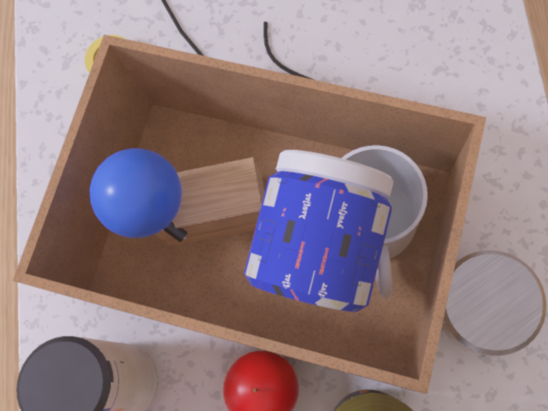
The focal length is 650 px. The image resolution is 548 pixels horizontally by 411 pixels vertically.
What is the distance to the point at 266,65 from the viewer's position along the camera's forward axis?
630 millimetres

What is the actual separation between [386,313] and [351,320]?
31 mm

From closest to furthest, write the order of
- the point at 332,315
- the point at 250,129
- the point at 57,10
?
the point at 332,315
the point at 250,129
the point at 57,10

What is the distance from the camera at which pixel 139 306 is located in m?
0.462

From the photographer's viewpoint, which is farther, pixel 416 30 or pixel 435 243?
pixel 416 30

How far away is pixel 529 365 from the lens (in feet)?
1.754

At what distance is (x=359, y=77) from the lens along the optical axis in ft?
2.023

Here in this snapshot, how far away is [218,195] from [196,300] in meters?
0.102

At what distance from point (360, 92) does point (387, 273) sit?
0.138 metres

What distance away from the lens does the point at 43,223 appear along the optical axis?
486 mm

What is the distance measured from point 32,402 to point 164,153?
9.93 inches

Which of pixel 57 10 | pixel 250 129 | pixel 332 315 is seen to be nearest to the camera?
pixel 332 315

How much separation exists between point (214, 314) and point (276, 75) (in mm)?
215

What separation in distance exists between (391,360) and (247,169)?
20.0 centimetres

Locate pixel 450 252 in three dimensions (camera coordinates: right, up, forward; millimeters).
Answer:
(122, -32, 447)

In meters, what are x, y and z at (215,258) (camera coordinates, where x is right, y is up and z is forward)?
(-0.052, -0.047, 0.585)

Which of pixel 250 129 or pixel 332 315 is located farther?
pixel 250 129

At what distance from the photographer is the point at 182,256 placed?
589 millimetres

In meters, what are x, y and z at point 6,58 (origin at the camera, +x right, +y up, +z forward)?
(-0.633, 0.348, 1.582)

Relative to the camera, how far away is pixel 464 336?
51.3 cm

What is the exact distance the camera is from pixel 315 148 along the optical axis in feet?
1.969

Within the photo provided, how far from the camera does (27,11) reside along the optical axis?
0.674 metres
